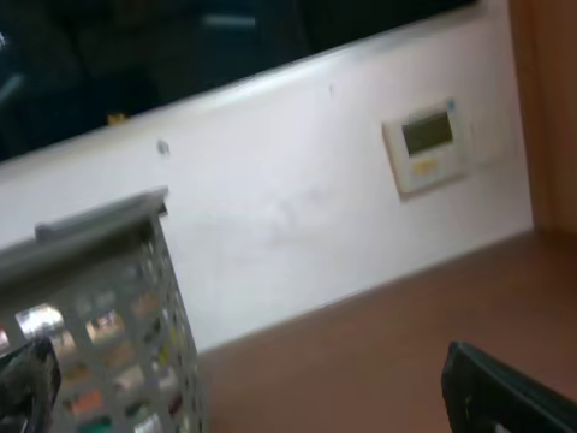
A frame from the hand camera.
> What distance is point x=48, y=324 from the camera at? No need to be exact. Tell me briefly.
Approximately 24 cm.
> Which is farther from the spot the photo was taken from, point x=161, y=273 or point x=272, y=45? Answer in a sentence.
It's point x=272, y=45.
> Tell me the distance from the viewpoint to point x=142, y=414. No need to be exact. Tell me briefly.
28 cm or so.
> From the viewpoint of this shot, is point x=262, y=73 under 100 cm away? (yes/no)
yes
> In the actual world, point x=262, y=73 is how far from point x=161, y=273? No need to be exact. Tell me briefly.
Best guess: 40 cm.
